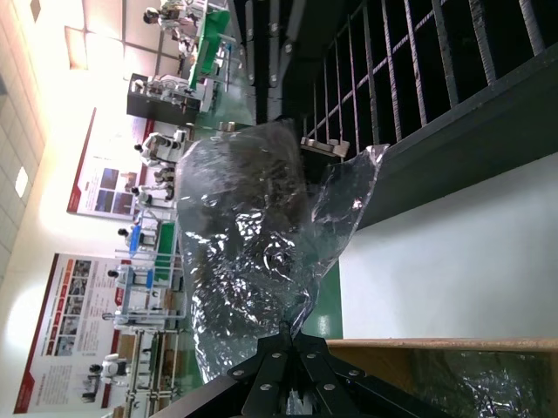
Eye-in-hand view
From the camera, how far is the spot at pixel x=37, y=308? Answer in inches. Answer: Depth: 253.1 inches.
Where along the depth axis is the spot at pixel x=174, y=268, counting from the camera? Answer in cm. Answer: I'd say 649.9 centimetres.
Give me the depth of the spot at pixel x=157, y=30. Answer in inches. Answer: Its depth is about 300.1 inches.
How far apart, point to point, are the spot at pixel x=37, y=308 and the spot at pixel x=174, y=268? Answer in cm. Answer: Straight line: 271.1 centimetres.
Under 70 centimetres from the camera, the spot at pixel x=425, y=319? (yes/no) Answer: yes
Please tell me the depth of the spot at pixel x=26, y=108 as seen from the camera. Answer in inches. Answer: Roughly 242.6 inches from the viewpoint.
